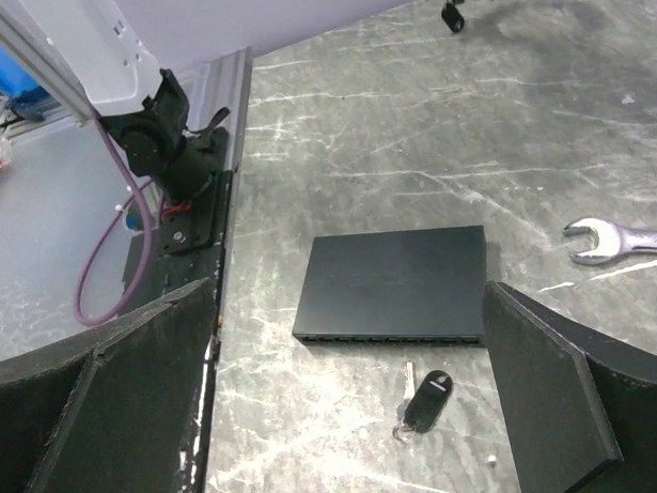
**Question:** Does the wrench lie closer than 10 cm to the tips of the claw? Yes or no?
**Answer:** no

